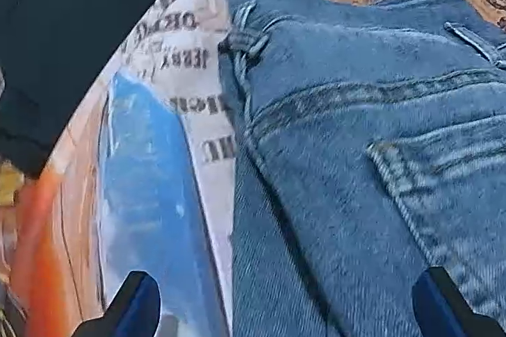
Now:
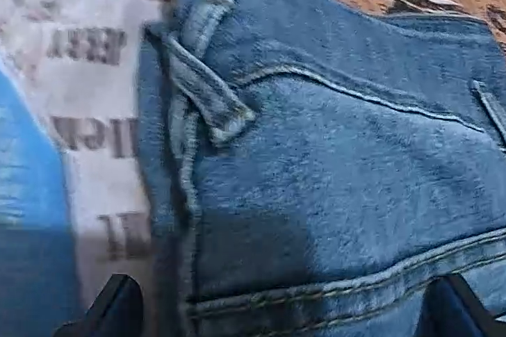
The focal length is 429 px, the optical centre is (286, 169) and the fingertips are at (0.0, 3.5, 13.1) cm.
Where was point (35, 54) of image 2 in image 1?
[151, 69]
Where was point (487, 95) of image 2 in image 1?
[460, 28]
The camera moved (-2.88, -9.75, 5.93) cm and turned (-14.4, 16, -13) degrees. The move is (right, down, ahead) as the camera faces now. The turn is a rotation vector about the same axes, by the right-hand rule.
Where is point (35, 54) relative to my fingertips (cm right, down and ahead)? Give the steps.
Match in image 1: (151, 69)
Lens distortion: noticeable, but triangulation still works here
Corrected for the turn = (151, 69) rotated by (14.4, -16, 13) degrees = (26, -132)
Parallax in y = -132 - 54 = -186 px
Pixels from centre = -132 - 169 = -301 px
Depth = (focal length * move down - pixels from centre * move ahead) / parallax = (429 * (-9.75) - (-301) * 5.93) / (-186) = (-4182.75 - (-1784.93)) / (-186) = -2397.82 / (-186) = 12.9 cm
Right of the camera ≈ -8.9 cm
Down from the camera ≈ -4.1 cm
Offset = (right, down, depth) - fingertips = (-8.9, -4.1, 12.9) - (0.0, 3.5, 13.1) = (-8.9, -7.6, -0.2) cm
Is that point where the fingertips would close? no
